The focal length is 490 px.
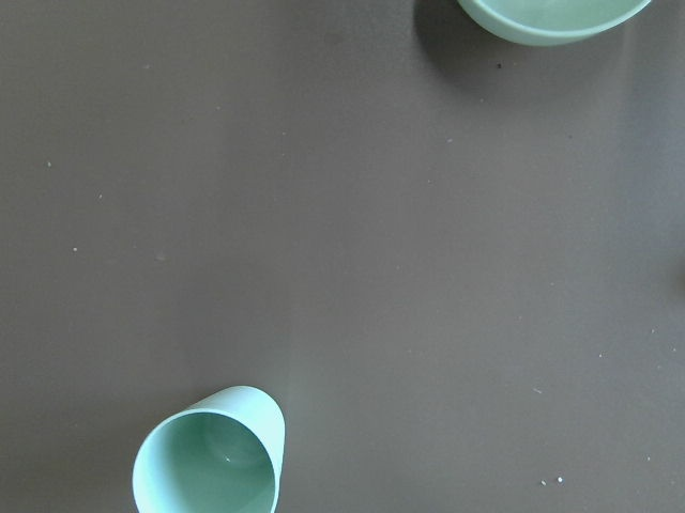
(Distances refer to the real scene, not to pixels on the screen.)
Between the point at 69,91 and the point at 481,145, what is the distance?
0.28 metres

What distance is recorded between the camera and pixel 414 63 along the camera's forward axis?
32.6 cm

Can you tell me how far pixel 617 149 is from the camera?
32.2 cm

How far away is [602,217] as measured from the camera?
32.3 centimetres

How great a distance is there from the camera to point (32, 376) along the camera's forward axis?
340 millimetres

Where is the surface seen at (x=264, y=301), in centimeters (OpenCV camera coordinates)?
(-5.3, 3.2, 33.3)

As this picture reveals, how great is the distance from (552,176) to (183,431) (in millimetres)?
287

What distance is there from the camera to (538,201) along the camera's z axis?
1.063ft

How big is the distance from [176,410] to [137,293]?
84 mm

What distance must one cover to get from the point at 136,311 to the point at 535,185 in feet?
0.92

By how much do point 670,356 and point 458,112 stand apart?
211 mm

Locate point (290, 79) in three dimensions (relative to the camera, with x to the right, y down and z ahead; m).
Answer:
(-0.035, -0.117, 0.330)

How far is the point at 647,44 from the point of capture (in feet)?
1.05

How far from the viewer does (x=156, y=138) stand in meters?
0.33

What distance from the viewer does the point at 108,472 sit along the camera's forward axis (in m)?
0.34

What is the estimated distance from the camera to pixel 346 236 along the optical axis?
33.0cm

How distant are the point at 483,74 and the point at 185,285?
243 mm

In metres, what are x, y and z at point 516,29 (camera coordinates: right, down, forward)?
(0.094, -0.123, 0.269)
